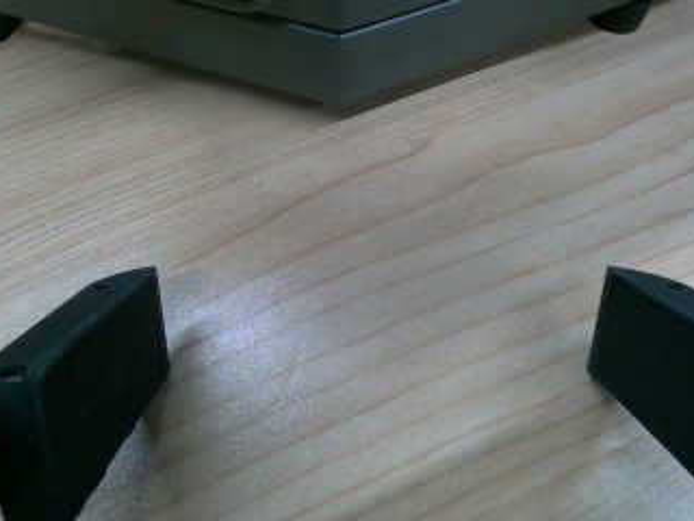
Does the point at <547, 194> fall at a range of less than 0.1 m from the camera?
No.
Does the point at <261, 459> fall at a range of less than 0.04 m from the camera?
No.
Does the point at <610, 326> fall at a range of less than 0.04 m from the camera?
No.
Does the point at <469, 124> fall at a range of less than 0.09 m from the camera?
No.
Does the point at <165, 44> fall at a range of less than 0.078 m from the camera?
No.
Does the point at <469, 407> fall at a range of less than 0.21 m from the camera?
Yes.
